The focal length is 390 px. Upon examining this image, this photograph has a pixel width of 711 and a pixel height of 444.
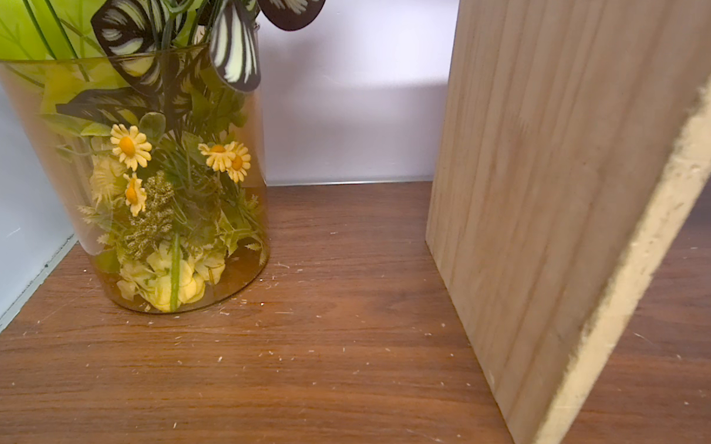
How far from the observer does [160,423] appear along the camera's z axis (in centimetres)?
21.0

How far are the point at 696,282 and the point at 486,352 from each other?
20.7 cm

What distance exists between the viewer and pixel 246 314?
28.6 centimetres

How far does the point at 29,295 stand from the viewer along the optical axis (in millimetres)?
300

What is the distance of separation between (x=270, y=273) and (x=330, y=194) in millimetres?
143

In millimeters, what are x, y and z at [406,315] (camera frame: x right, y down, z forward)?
(35, 65, 291)

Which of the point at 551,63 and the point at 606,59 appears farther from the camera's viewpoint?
the point at 551,63

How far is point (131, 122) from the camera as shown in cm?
21.4

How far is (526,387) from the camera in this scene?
0.202 m

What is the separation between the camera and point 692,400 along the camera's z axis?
24.5cm

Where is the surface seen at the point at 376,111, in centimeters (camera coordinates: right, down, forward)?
(2.0, -11.5, 46.5)

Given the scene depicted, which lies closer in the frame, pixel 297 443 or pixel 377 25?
pixel 297 443

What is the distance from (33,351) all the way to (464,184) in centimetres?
32.1

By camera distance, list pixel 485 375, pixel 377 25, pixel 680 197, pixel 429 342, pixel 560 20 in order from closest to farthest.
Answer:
pixel 680 197 < pixel 560 20 < pixel 485 375 < pixel 429 342 < pixel 377 25

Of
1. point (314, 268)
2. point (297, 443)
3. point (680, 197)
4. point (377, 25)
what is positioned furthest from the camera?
point (377, 25)

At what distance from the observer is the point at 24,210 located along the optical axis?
0.329 metres

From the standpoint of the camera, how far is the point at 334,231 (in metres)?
0.382

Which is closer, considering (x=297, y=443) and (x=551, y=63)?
(x=551, y=63)

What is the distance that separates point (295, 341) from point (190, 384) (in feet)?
0.239

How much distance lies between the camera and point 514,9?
21.4cm

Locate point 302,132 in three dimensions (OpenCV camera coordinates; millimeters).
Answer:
(-64, -94, 464)

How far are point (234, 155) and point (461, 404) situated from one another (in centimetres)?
20.2

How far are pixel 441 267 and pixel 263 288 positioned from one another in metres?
0.144
